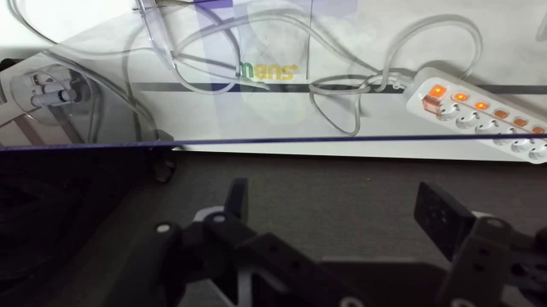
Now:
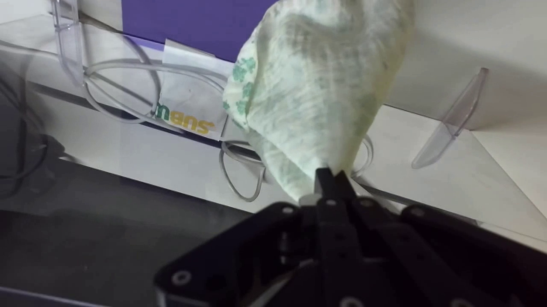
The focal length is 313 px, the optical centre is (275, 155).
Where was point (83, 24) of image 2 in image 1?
[160, 7]
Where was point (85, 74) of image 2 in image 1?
[173, 56]
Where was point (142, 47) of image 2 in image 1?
[213, 10]
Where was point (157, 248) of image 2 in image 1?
[276, 204]
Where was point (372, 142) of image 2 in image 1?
[477, 27]
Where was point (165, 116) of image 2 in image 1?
[249, 74]
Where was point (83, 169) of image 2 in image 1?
[192, 154]
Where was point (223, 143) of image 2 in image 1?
[310, 85]
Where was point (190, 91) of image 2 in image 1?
[266, 38]
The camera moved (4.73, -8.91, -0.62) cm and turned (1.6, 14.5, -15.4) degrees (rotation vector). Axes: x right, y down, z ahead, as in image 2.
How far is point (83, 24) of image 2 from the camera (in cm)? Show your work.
In image 1: (160, 7)
Lens distortion: small
With the camera's turn undone = (160, 7) rotated by (-1.6, -14.5, 15.4) degrees = (112, -38)
Shift in y = -38 − 24 = -62 px
Pixels from centre = -38 − 155 = -193 px
Depth = (focal length × move down − pixels from centre × move ahead) / shift = (313 × (-8.91) − (-193) × (-0.62)) / (-62) = (-2788.83 − 119.66) / (-62) = -2908.49 / (-62) = 46.9 cm
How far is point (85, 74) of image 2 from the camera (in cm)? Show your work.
In image 1: (173, 56)
Lens distortion: small
With the camera's turn undone = (173, 56) rotated by (-1.6, -14.5, 15.4) degrees = (112, 18)
Shift in y = 18 − 74 = -56 px
Pixels from centre = 18 − 155 = -137 px
Depth = (focal length × move down − pixels from centre × move ahead) / shift = (313 × (-8.91) − (-137) × (-0.62)) / (-56) = (-2788.83 − 84.94) / (-56) = -2873.77 / (-56) = 51.3 cm
